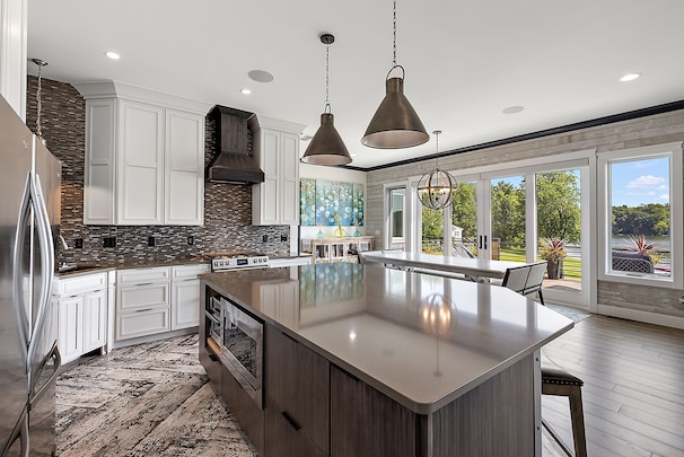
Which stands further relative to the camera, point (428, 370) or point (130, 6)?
point (130, 6)

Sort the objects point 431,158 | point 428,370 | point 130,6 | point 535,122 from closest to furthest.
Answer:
point 428,370 < point 130,6 < point 535,122 < point 431,158

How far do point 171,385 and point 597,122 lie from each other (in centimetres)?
595

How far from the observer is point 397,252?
540 centimetres

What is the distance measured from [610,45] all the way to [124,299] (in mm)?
5024

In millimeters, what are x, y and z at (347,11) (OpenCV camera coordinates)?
(35, -1534, 2270)

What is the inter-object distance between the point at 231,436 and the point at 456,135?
5085 millimetres

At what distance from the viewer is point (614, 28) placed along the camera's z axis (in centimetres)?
245

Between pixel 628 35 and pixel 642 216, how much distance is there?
108 inches

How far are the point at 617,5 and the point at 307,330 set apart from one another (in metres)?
2.94

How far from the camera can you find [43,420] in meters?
1.34

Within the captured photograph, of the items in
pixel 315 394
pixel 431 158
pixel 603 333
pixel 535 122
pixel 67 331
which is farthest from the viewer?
pixel 431 158

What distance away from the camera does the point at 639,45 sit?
268cm

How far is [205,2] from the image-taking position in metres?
2.19

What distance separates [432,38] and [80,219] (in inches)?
154

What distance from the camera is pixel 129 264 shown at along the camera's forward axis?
11.3 ft

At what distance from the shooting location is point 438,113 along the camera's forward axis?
14.1ft

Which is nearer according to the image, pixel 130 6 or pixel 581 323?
pixel 130 6

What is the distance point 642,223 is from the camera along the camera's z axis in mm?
4234

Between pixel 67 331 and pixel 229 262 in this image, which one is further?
pixel 229 262

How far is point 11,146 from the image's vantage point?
91 cm

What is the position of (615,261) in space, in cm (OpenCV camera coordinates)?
(378, 45, 447)

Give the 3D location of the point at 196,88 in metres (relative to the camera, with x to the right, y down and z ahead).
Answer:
(-1.62, -1.56, 3.58)
